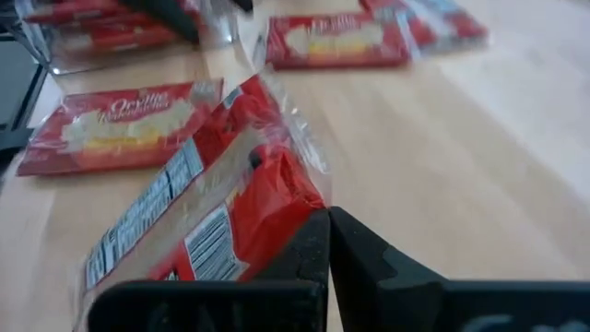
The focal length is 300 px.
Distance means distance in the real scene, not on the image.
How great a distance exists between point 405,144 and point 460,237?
0.284ft

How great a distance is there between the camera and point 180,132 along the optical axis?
0.816 ft

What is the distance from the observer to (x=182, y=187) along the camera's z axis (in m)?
0.151

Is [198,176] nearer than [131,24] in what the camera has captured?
Yes

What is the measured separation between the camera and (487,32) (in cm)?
33.9

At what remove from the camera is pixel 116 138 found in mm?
249

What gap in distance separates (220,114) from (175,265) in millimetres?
77

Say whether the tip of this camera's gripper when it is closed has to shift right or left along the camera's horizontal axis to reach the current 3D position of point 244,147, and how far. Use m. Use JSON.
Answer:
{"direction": "left", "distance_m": 0.033}

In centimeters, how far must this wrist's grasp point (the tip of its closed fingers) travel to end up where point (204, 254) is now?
5.2

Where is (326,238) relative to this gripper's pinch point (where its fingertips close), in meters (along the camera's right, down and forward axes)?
(-0.002, 0.000, -0.031)

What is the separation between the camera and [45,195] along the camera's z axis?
23.2 centimetres

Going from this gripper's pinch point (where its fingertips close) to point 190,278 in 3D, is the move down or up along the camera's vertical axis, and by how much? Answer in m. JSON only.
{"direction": "down", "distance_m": 0.026}

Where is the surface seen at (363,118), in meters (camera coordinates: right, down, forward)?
(0.061, -0.044, 0.272)

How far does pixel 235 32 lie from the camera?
0.373 m

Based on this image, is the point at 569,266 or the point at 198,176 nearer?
the point at 198,176

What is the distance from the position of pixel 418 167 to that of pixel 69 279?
25.5cm

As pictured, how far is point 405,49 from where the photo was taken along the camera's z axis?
322 millimetres

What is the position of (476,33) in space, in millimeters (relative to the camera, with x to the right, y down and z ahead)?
(205, -152, 335)

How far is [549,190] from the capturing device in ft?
0.698

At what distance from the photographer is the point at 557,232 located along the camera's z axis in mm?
192

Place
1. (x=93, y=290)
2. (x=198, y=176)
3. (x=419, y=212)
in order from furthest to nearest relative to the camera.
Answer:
(x=419, y=212) → (x=93, y=290) → (x=198, y=176)

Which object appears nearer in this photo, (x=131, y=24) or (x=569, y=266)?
(x=569, y=266)

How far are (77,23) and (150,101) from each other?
5.87 inches

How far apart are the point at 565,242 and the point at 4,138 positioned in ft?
1.467

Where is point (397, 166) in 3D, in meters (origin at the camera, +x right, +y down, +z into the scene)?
(0.080, -0.001, 0.234)

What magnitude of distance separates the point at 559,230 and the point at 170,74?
14.69 inches

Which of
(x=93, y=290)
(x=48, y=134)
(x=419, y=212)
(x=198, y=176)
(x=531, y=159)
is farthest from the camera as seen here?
(x=48, y=134)
